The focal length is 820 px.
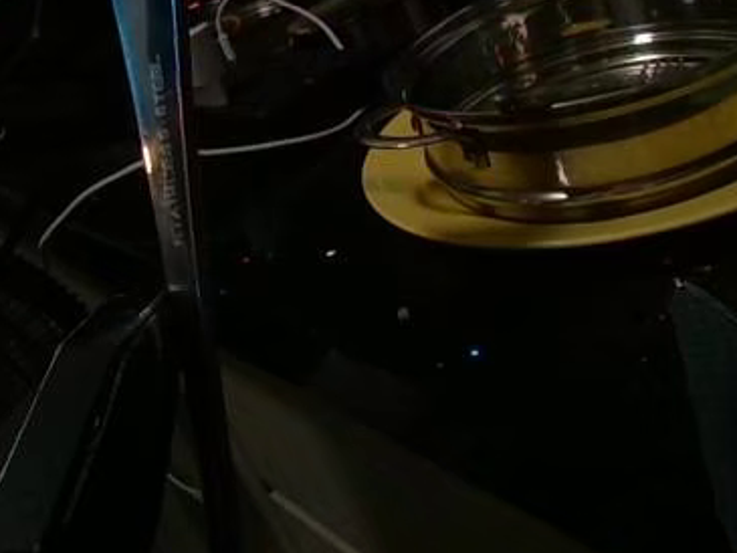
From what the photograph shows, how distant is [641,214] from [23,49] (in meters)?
0.199

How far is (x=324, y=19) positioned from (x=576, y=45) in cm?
25.7

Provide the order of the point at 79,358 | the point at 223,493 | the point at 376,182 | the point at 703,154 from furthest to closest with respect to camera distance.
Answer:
the point at 376,182
the point at 703,154
the point at 223,493
the point at 79,358

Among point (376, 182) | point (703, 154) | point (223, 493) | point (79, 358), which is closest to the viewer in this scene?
point (79, 358)

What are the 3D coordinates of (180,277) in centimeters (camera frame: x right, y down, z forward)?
(-2.3, 0.0, 10.3)

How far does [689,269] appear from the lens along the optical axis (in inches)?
10.69

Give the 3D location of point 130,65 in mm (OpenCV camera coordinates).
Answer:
(-32, -29, 110)

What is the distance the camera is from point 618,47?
1.180ft

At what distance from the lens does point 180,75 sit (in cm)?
10.7

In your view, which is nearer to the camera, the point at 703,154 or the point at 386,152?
the point at 703,154

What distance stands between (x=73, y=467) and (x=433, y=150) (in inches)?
10.56

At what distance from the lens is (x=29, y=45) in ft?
0.456

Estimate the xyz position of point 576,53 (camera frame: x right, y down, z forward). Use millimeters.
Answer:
(94, -101, 366)

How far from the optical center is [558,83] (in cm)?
36.5

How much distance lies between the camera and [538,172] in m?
0.280

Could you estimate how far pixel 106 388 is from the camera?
0.262ft

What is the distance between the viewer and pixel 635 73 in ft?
1.155

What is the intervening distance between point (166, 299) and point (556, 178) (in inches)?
7.91

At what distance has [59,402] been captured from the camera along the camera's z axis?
80 mm

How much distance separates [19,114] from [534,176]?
17.8cm

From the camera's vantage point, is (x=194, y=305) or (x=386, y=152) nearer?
(x=194, y=305)

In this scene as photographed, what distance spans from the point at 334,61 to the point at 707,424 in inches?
19.00

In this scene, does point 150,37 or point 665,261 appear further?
point 665,261
